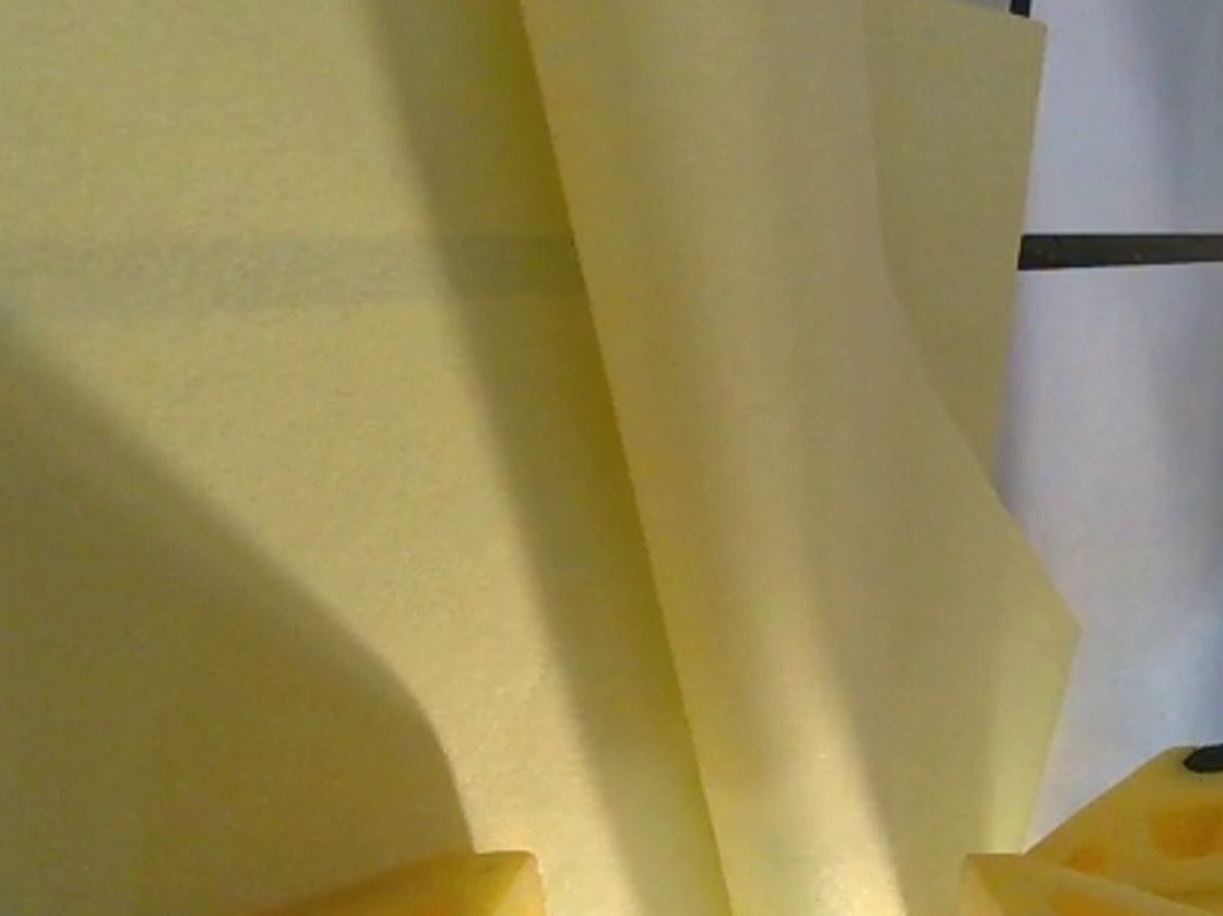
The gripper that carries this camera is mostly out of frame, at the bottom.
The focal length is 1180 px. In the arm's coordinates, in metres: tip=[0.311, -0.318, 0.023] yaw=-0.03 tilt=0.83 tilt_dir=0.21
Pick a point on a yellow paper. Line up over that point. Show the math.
Yellow paper: at (867, 629)
Where the gripper would land: (622, 837)
Gap right in the picture ≈ 0.017 m
Gap up in the picture ≈ 0.019 m
Picture right, in the arm's axes = (cos(yaw), sin(yaw)) = (cos(-0.03), sin(-0.03)) = (1.000, -0.030)
Picture up, in the arm's axes = (-sin(yaw), cos(yaw)) = (0.030, 1.000)
Move = gap right * picture right + gap up * picture up = 0.017 * (1.000, -0.030) + 0.019 * (0.030, 1.000) = (0.018, 0.018) m
Target = tip + move = (0.311, -0.318) + (0.018, 0.018) = (0.329, -0.300) m
Distance to move = sqrt(0.018^2 + 0.018^2) = 0.025 m
Lined up already (within 0.02 m)? 0.025 >= 0.02, so no
